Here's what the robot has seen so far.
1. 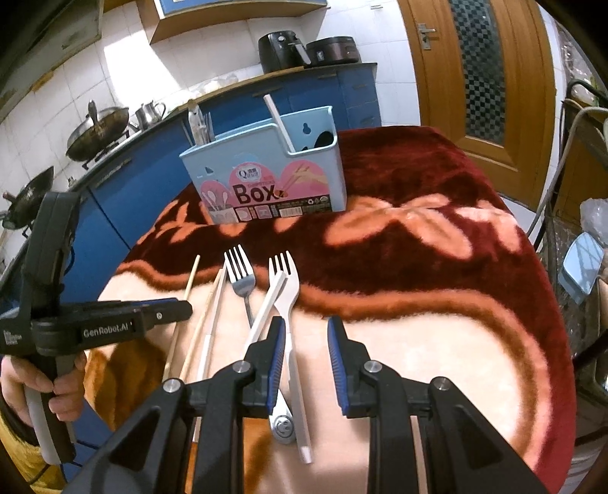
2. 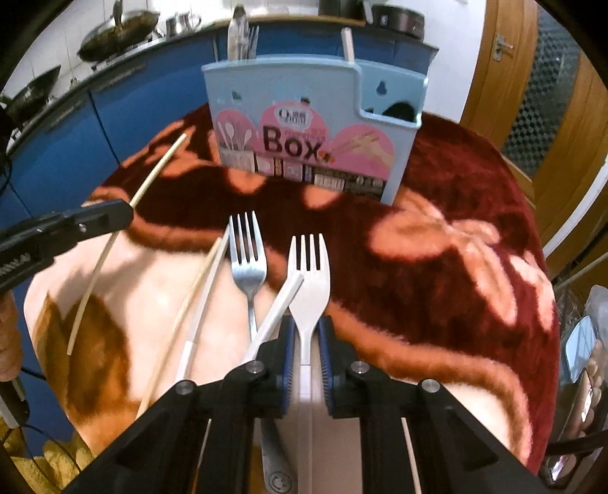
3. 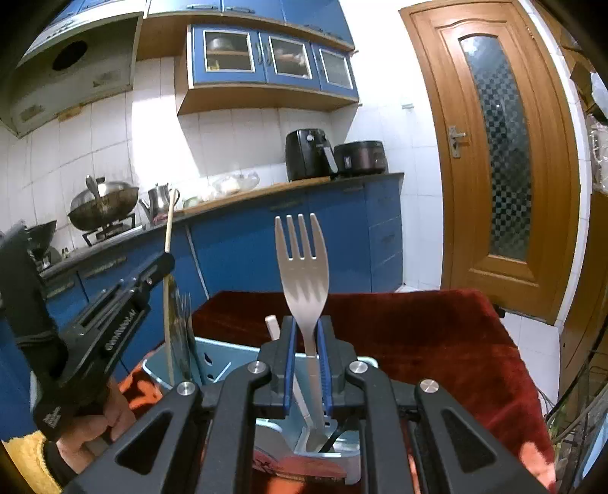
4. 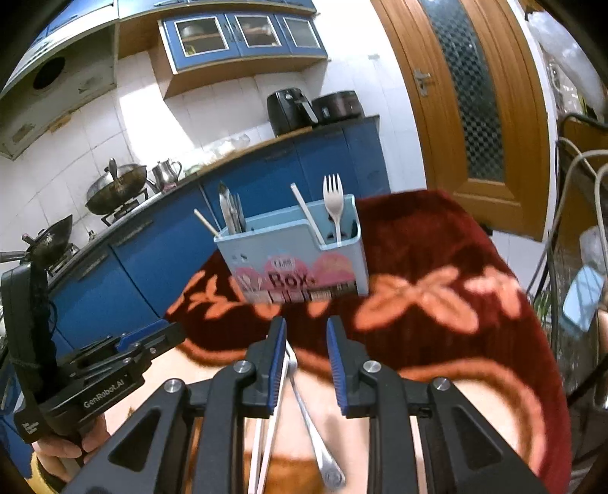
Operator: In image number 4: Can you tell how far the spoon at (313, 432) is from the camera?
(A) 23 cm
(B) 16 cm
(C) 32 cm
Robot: B
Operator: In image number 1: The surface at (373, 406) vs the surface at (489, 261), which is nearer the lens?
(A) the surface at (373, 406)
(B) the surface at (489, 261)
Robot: A
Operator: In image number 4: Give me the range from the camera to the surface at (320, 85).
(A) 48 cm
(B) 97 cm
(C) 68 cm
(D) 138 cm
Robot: D
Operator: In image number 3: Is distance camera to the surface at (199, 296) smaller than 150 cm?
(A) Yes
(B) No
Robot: A
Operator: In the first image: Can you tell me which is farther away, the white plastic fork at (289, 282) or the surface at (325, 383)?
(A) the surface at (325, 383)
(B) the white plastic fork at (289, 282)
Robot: B
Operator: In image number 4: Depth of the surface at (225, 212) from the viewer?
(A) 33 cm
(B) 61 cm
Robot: A
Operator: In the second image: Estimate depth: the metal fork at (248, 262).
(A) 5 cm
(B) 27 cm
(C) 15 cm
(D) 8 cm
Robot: C
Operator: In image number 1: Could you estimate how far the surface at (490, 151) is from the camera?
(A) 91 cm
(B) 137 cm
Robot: A
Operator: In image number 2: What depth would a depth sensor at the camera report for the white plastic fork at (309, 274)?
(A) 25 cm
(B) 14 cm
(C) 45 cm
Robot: B
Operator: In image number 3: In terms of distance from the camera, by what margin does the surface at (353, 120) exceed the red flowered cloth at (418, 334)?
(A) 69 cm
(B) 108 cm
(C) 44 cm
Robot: B
